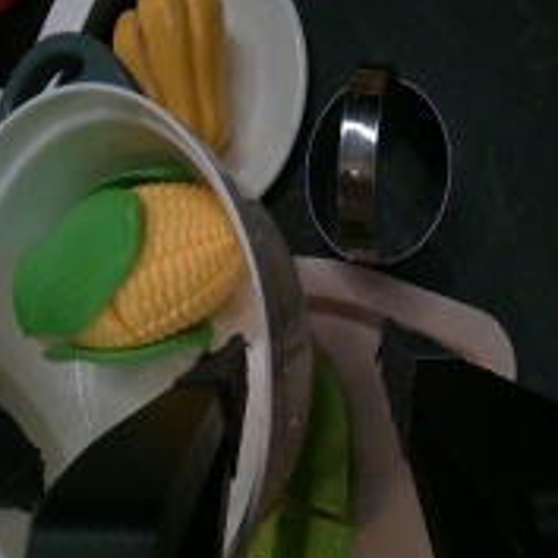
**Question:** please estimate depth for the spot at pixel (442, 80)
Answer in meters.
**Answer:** That's 0.225 meters.

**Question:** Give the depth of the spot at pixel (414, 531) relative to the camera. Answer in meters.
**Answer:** It's roughly 0.221 meters from the lens.

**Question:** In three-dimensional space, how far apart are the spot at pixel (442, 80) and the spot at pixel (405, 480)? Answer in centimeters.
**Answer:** Close to 13.9 centimeters.

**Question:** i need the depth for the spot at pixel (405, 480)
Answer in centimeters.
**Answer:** The depth is 22.4 centimeters.

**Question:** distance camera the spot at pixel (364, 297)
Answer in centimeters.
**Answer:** Approximately 22.7 centimeters.

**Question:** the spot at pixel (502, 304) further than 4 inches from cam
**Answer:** yes

